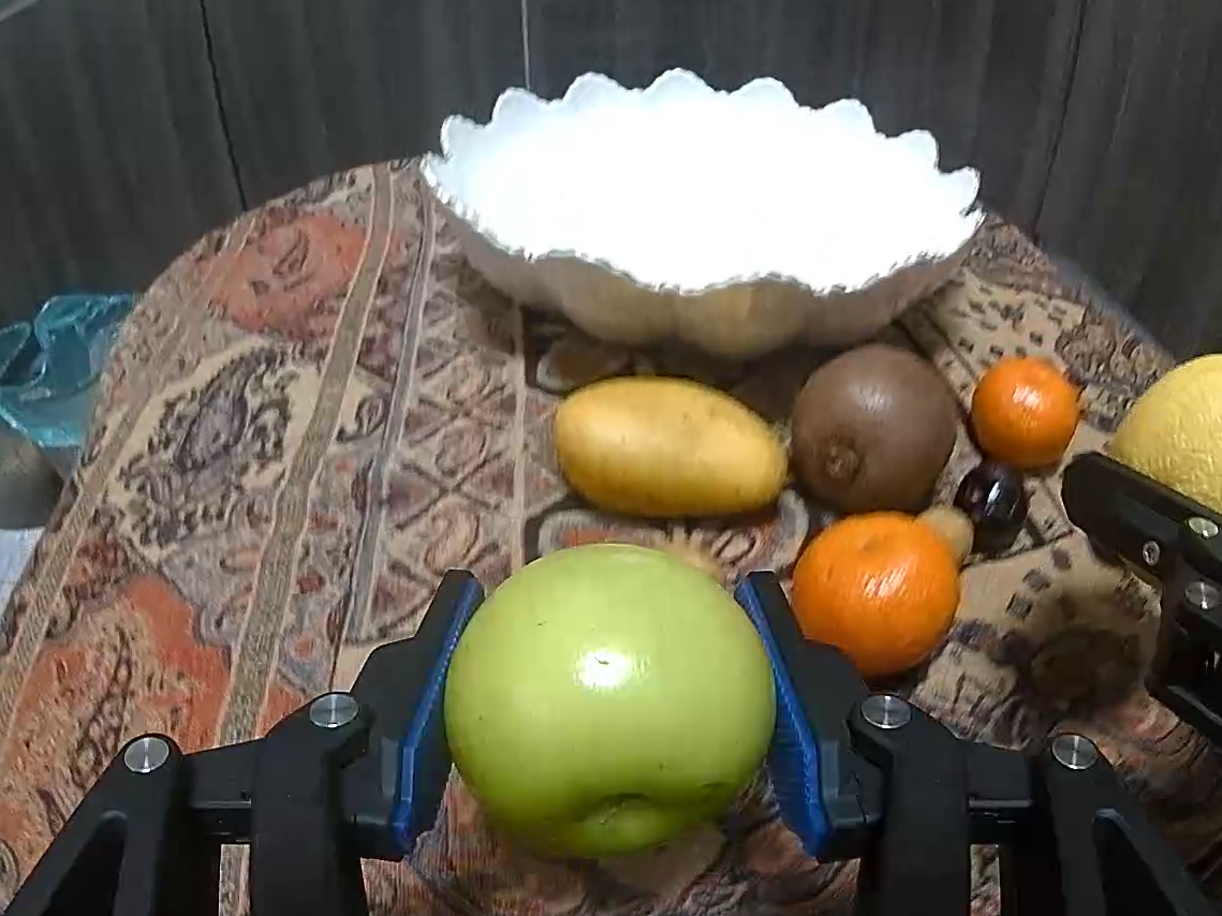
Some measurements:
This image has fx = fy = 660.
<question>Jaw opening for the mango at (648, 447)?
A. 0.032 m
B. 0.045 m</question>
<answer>B. 0.045 m</answer>
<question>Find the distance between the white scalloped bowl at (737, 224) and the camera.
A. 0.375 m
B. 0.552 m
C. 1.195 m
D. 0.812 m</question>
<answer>A. 0.375 m</answer>
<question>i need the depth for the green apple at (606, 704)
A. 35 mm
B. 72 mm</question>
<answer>B. 72 mm</answer>
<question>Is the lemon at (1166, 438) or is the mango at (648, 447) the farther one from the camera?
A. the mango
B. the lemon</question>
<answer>A. the mango</answer>
